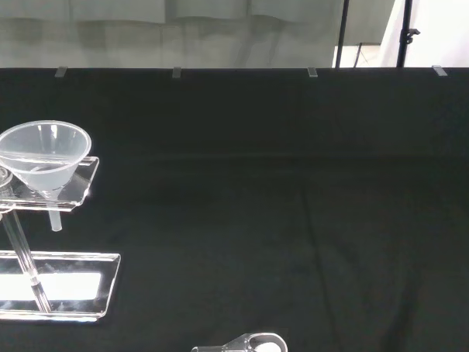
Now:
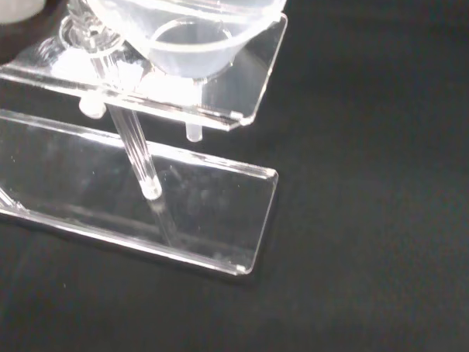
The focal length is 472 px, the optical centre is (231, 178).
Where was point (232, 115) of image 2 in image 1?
[71, 202]
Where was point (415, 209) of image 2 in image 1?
[206, 262]
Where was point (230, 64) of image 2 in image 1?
[70, 181]
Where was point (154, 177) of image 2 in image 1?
[34, 269]
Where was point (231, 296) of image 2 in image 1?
[92, 333]
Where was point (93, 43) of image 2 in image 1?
out of view
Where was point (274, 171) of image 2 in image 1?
[118, 255]
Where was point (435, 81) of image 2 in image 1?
[215, 189]
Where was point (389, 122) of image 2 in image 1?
[189, 216]
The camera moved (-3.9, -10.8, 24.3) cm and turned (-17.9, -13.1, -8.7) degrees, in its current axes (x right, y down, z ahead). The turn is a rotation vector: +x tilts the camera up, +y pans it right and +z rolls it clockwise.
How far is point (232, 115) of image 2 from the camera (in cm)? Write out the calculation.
In image 1: (71, 202)
Lens distortion: small
Corrected for the turn = (71, 202) rotated by (17.9, 13.1, 8.7) degrees = (191, 38)
Parallax in y = 38 - 115 = -77 px
Pixels from centre = 38 - 178 = -140 px
Depth = (focal length × move down - pixels from centre × move ahead) / parallax = (472 × (-10.8) - (-140) × 24.3) / (-77) = (-5097.6 - (-3402)) / (-77) = -1695.6 / (-77) = 22.0 cm
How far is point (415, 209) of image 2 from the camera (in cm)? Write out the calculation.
In image 1: (206, 262)
Lens distortion: small
Corrected for the turn = (206, 262) rotated by (17.9, 13.1, 8.7) degrees = (314, 117)
Parallax in x = 314 - 415 = -101 px
Pixels from centre = 314 - 231 = 83 px
Depth = (focal length × move right - pixels from centre × move ahead) / parallax = (472 × (-3.9) - 83 × 24.3) / (-101) = (-1840.8 - 2016.9) / (-101) = -3857.7 / (-101) = 38.2 cm
